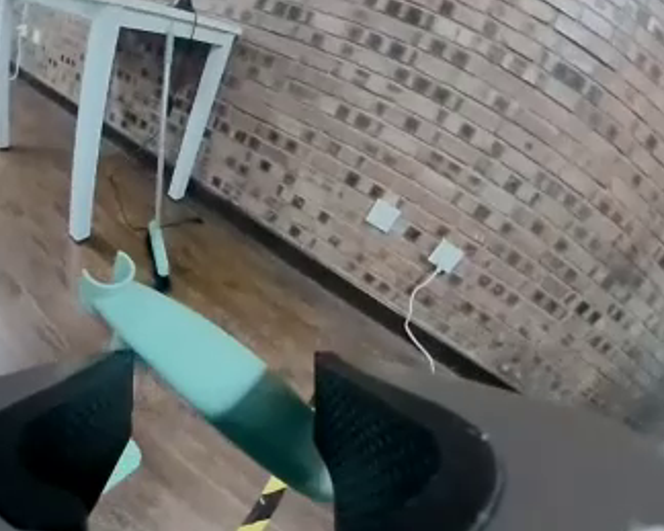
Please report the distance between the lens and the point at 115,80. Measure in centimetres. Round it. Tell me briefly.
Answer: It's about 106 cm away.
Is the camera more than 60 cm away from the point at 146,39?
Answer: Yes
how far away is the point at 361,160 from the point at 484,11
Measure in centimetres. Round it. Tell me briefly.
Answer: That's roughly 59 cm.
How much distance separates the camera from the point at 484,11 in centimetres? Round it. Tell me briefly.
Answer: About 73 cm from the camera.
